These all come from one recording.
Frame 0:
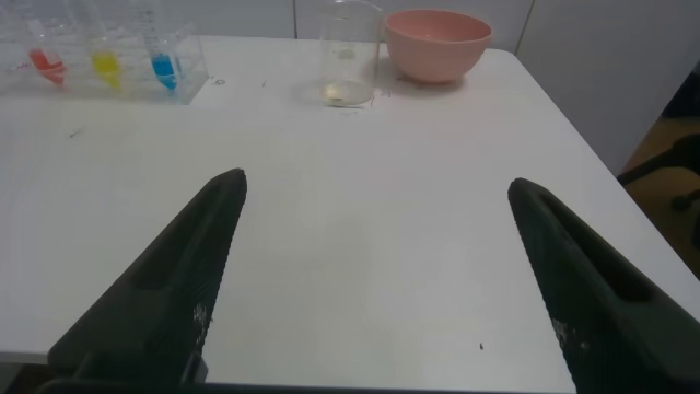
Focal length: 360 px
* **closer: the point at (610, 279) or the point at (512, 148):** the point at (610, 279)
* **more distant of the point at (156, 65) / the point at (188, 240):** the point at (156, 65)
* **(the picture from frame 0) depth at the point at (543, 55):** 658 mm
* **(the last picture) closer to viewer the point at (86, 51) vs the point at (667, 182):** the point at (86, 51)
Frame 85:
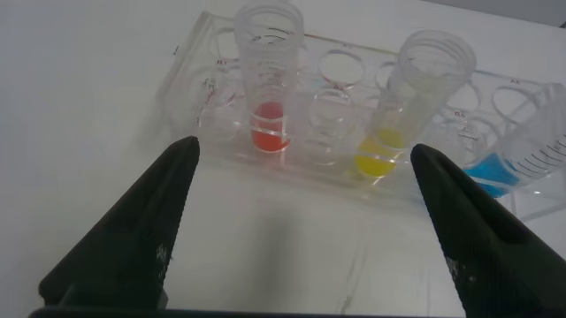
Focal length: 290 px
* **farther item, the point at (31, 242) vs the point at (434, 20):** the point at (434, 20)
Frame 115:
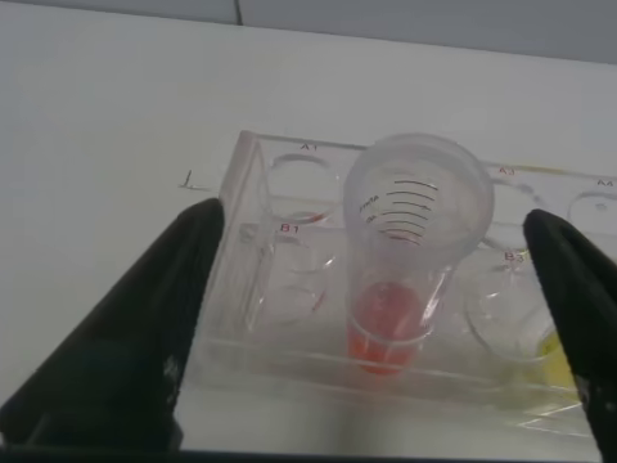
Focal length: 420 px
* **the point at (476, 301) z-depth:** 188 mm
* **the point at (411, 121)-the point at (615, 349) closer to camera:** the point at (615, 349)
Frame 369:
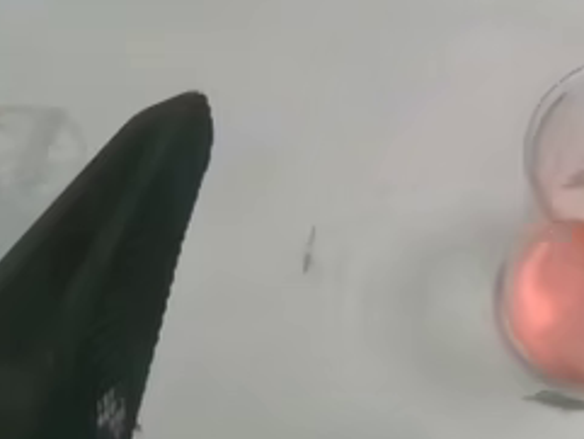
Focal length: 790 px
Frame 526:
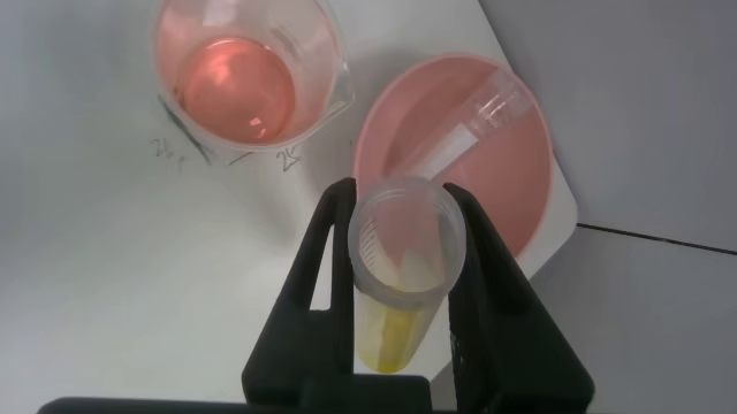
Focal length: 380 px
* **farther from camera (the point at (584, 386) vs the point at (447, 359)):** the point at (447, 359)
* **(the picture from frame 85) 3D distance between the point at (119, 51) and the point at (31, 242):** 176 mm
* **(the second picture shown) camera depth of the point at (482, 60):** 288 mm
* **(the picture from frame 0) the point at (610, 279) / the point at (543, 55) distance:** 716 mm
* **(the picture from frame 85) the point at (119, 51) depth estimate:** 267 mm
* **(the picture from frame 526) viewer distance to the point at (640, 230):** 343 mm
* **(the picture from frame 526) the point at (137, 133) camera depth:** 230 mm
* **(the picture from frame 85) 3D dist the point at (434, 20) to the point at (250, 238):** 302 mm
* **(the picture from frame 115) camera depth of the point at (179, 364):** 92 mm
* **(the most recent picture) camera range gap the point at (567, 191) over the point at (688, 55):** 155 mm
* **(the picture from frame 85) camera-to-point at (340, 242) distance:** 200 mm
